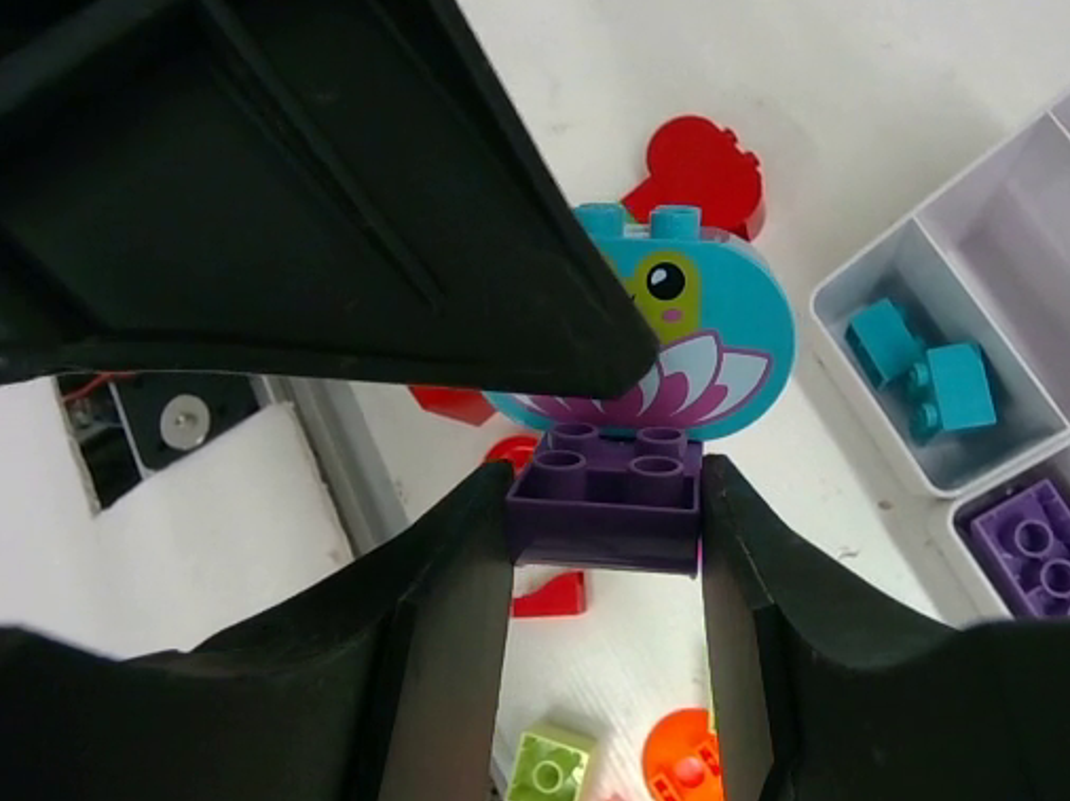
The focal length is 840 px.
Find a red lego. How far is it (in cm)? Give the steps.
Location: (703, 170)
Opposite edges: (647, 166), (762, 184)
Size in pixels = sqrt((762 - 647)^2 + (184 - 166)^2) = 116 px
True size ≈ 5.4 cm
Depth = focal length * true size / size in pixels = 840 * 5.4 / 116 = 39.1 cm
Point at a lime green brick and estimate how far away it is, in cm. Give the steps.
Location: (546, 772)
Opposite edges: (516, 762), (581, 780)
Size in pixels = sqrt((581 - 516)^2 + (780 - 762)^2) = 67 px
True size ≈ 3.0 cm
Depth = focal length * true size / size in pixels = 840 * 3.0 / 67 = 37.6 cm
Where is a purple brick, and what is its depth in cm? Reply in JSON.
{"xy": [1045, 567], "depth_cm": 29.3}
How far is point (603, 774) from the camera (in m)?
0.378
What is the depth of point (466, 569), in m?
0.102
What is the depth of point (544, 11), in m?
0.454
